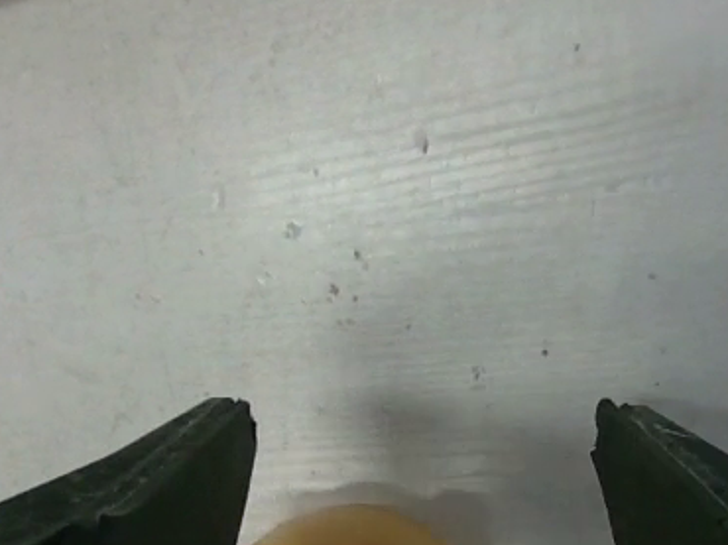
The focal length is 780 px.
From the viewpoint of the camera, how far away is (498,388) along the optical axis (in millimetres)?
168

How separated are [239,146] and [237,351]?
0.05 meters

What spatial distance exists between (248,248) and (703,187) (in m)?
0.10

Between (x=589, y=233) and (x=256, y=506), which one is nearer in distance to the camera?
(x=589, y=233)

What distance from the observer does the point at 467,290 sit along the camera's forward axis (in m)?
0.17

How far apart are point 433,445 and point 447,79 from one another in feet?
0.27

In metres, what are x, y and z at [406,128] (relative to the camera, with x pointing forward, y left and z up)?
(0.172, -0.010, 0.032)

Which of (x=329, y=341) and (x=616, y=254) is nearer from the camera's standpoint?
(x=616, y=254)

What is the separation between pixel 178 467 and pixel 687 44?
0.12m

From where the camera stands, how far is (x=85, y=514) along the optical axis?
0.09 meters

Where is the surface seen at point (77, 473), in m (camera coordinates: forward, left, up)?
(0.103, 0.037, -0.026)

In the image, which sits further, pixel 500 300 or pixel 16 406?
pixel 16 406

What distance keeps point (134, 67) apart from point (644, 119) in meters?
0.12

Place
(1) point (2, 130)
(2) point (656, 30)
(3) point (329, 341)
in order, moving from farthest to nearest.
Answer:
(1) point (2, 130) → (3) point (329, 341) → (2) point (656, 30)

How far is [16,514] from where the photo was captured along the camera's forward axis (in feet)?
0.29

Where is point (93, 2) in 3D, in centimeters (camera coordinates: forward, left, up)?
(19.6, 6.6, 6.6)

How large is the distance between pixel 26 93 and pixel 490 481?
0.15 m

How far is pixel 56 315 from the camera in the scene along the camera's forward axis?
205mm

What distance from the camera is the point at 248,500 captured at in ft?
0.62

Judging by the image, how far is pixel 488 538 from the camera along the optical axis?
0.558 feet

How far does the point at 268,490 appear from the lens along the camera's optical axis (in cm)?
18.8

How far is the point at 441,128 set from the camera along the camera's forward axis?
16.9 cm

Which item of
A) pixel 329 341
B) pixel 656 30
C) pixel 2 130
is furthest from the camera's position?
pixel 2 130
